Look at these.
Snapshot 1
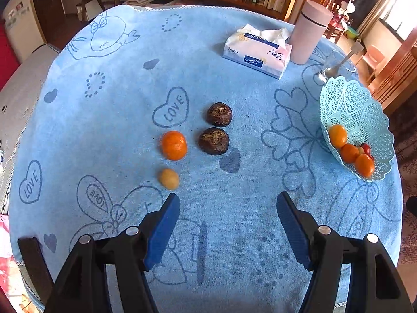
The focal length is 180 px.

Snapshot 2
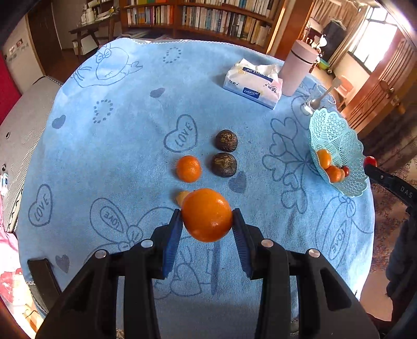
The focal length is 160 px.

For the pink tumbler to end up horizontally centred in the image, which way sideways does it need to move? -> left
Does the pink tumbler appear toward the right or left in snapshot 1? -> right
